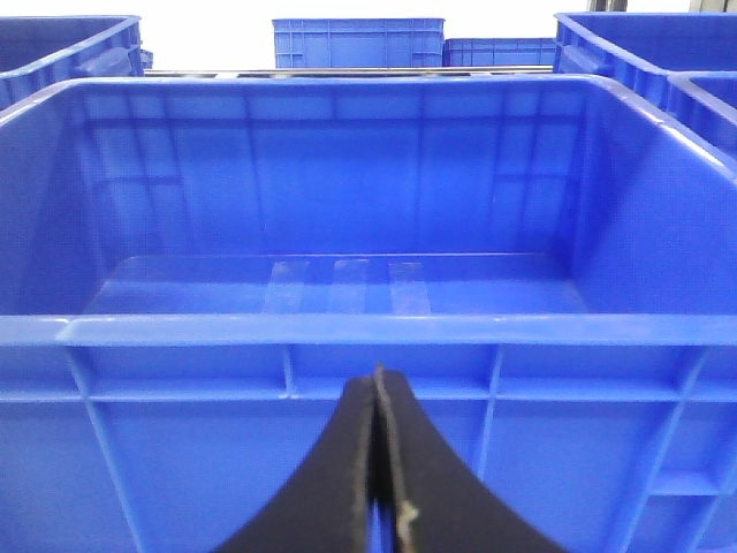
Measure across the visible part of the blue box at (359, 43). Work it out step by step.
Real span ≈ 40.9 cm
Endpoints: (275, 43), (442, 43)
Apparent span = 442 − 275 = 167 px
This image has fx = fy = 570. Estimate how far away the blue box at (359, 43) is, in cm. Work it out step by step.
Depth = focal length × real span ÷ apparent span = 570 × 40.9 ÷ 167 = 139.6 cm
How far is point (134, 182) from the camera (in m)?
0.48
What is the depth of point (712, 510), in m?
0.22
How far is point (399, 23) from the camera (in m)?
1.38
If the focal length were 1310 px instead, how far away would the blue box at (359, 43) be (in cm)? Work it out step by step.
Depth = focal length × real span ÷ apparent span = 1310 × 40.9 ÷ 167 = 320.8 cm
